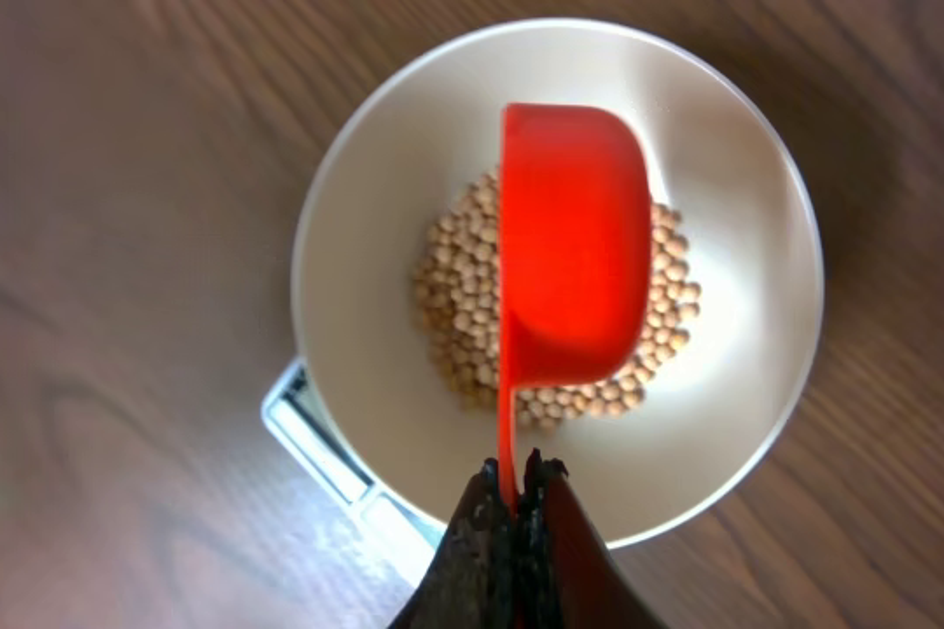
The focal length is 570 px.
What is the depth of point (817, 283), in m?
0.157
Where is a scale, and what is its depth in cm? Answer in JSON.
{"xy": [404, 535], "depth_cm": 28.2}
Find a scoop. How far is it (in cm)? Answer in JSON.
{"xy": [574, 193], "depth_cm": 9.0}
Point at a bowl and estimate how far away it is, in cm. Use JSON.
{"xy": [656, 462], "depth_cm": 19.6}
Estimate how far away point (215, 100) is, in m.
0.313
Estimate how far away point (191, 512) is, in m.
0.329
